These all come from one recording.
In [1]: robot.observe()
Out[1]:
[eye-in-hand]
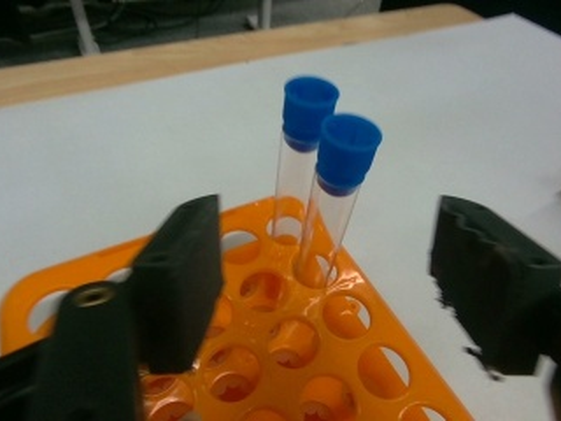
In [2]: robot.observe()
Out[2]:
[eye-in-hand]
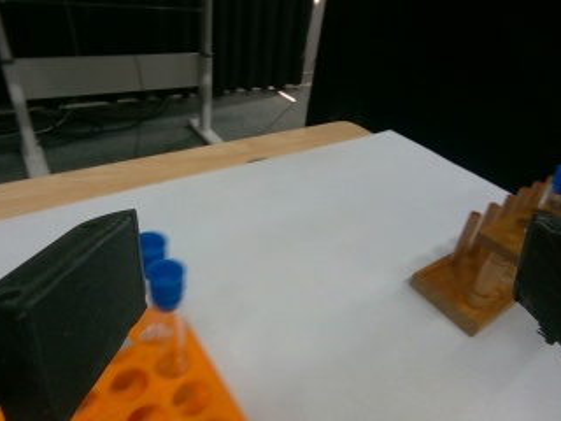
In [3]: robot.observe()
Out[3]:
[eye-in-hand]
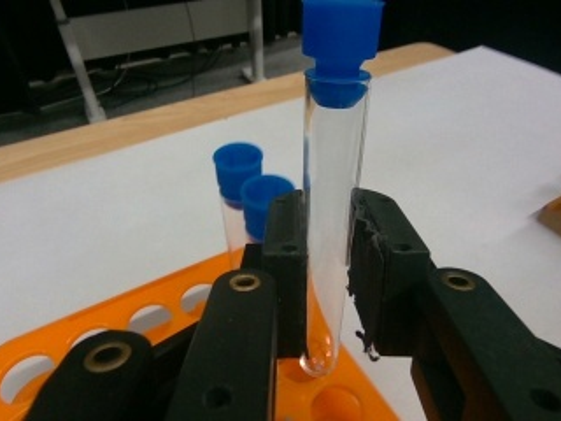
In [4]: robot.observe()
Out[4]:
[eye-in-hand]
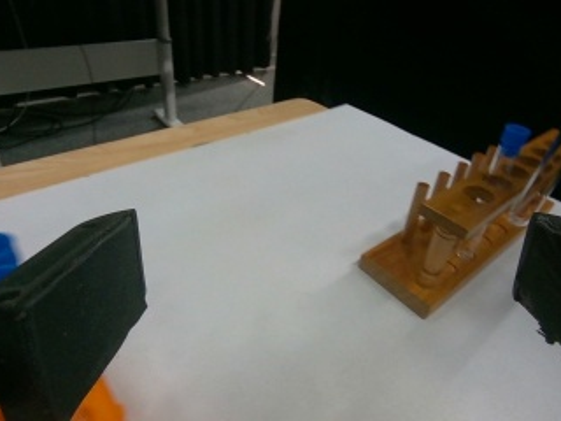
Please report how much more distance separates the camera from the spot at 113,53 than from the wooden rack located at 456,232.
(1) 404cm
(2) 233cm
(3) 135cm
(3) 135cm
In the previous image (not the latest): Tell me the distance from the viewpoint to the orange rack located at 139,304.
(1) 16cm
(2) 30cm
(1) 16cm
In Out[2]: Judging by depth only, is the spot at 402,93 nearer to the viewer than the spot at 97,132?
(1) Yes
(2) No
(1) Yes
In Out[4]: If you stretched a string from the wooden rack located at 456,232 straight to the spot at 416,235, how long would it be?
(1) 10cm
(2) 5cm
(1) 10cm
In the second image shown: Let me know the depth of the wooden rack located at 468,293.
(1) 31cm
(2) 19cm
(1) 31cm
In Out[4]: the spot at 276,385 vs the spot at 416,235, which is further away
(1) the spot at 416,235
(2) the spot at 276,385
(1) the spot at 416,235
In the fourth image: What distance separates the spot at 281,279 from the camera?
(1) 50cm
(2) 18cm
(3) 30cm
(3) 30cm
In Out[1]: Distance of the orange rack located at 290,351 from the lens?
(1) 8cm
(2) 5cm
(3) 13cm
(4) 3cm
(3) 13cm
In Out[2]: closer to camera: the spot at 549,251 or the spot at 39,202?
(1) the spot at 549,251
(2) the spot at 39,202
(1) the spot at 549,251
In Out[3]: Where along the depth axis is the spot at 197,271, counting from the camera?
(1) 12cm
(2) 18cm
(2) 18cm
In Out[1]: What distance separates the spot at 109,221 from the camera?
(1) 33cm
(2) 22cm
(2) 22cm
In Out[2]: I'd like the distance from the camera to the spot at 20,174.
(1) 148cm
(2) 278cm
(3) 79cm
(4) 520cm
(1) 148cm
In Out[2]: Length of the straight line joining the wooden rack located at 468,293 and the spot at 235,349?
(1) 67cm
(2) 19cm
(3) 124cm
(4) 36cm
(2) 19cm
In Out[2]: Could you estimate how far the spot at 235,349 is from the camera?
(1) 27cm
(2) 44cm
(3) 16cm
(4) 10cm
(1) 27cm
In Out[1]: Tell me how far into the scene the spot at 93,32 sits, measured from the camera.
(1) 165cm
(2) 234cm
(1) 165cm
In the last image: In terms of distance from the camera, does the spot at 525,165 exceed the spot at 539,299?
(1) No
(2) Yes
(2) Yes
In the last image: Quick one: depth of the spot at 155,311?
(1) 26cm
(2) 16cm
(1) 26cm
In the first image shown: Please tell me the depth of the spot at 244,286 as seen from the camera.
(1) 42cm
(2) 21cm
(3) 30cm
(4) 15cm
(4) 15cm
